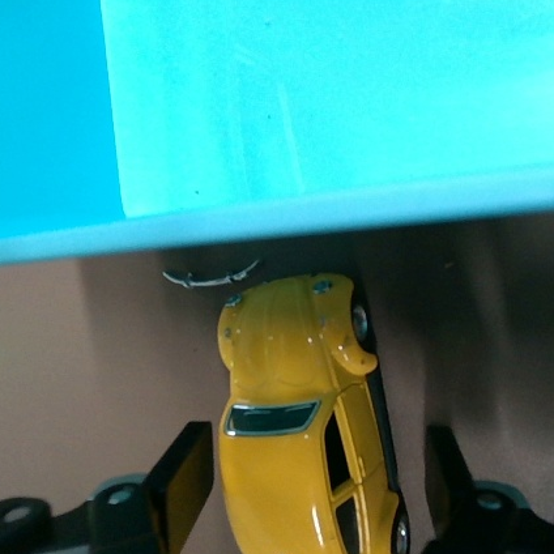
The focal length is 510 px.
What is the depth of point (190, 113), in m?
0.175
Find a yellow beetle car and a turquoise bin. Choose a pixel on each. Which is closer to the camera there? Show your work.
Yellow beetle car: pixel (307, 457), depth ≈ 13.6 cm
Turquoise bin: pixel (127, 101), depth ≈ 18.4 cm
Comparison: 13.6 < 18.4
Closer to the camera: yellow beetle car
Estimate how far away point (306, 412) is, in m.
0.141
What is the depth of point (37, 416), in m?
0.223
